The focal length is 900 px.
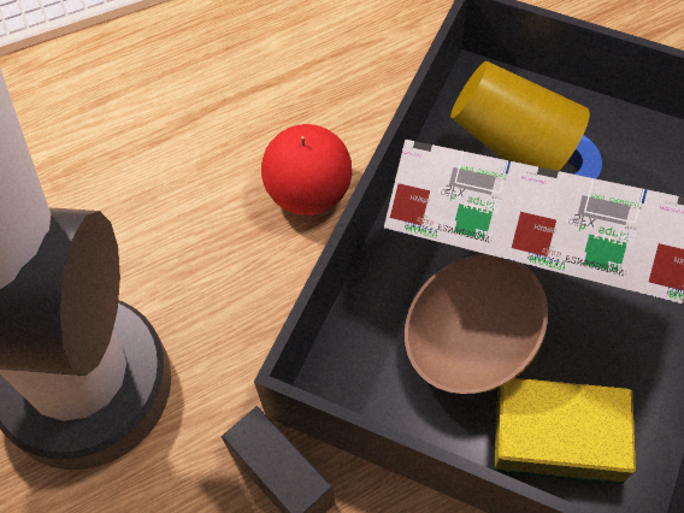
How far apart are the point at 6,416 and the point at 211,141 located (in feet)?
0.962

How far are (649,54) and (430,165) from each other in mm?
251

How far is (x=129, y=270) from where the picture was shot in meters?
0.742

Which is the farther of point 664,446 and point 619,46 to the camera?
point 619,46

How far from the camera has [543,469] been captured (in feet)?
2.057

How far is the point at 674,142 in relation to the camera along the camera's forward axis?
779mm

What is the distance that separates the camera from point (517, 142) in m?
0.688

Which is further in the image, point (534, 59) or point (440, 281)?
point (534, 59)

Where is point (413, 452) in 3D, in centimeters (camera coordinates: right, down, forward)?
(4.7, 12.9, 59.0)

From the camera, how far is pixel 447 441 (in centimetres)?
65.9

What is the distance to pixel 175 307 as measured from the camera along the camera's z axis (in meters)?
0.724

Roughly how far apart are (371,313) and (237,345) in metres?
0.108

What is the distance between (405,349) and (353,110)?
0.239 meters

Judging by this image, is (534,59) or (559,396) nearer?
(559,396)

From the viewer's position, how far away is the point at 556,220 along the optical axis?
1.932 ft

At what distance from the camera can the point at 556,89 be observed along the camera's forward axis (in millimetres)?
812

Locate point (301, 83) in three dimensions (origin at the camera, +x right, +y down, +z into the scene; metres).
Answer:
(-0.037, -0.160, 0.830)
